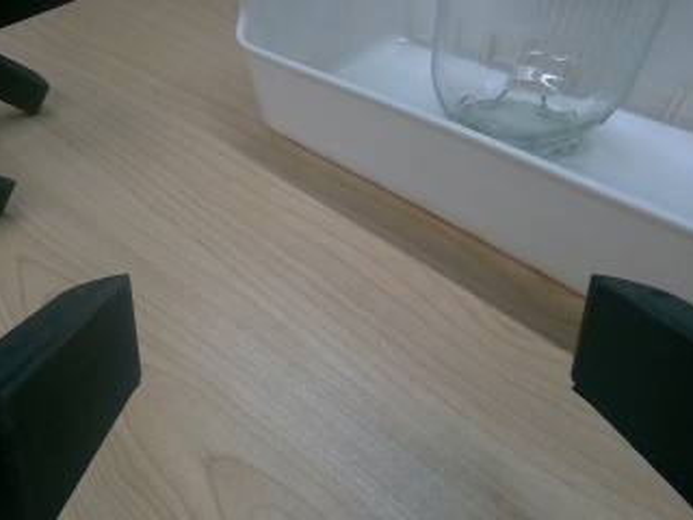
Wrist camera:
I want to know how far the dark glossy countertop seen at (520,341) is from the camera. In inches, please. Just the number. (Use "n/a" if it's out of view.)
n/a
From where the camera sits, does pixel (481,499) lie nearer than pixel (295,105)? True or false?
true
At which pixel can you see the tray, and how far away, in inches? (Use "n/a" if it's out of view.)
(507,183), 5.9 in
What's the depth of pixel (284,297) in this frame? In inches, please. Just the number.
6.8
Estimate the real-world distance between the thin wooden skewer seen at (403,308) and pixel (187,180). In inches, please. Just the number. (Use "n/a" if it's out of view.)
n/a
